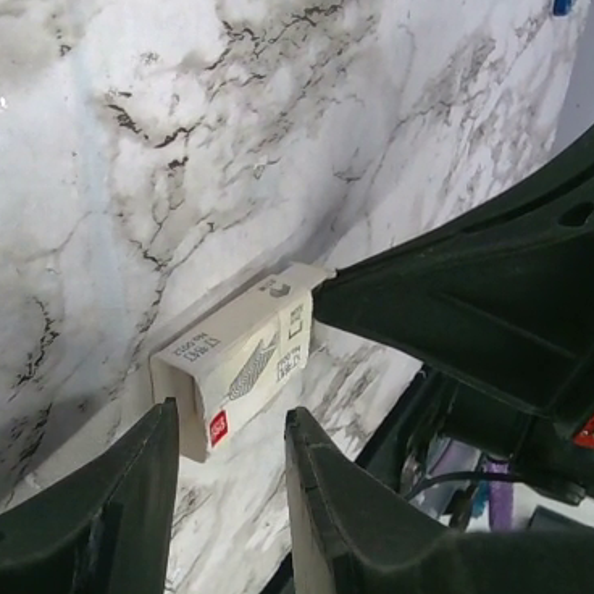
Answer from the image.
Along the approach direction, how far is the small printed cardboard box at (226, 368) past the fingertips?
20 mm.
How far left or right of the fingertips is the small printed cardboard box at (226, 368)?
Left: 2 mm.
